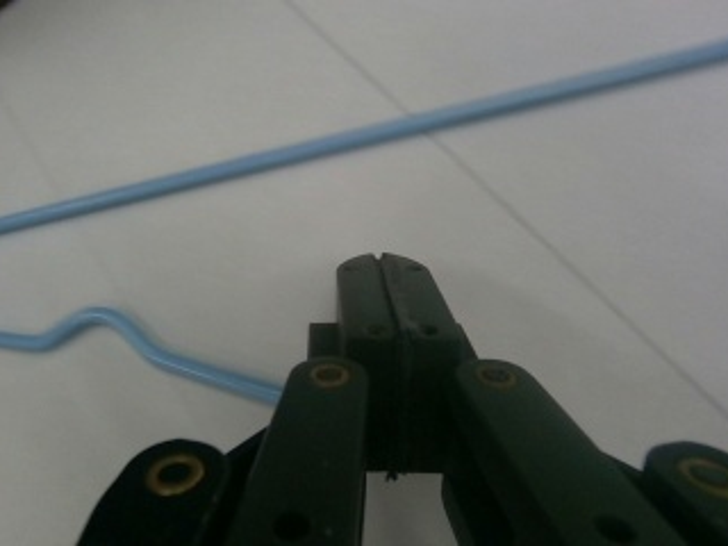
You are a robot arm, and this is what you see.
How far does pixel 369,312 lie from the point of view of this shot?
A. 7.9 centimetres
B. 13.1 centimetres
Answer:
A
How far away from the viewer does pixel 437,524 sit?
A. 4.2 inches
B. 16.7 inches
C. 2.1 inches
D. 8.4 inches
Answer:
A
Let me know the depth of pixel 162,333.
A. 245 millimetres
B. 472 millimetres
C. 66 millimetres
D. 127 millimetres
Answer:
D
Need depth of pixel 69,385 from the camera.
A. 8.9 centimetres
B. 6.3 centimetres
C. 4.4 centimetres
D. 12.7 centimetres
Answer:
D
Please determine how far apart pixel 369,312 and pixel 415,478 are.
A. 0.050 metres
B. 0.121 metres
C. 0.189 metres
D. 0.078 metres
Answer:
A
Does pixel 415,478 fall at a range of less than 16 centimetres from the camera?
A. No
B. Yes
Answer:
B
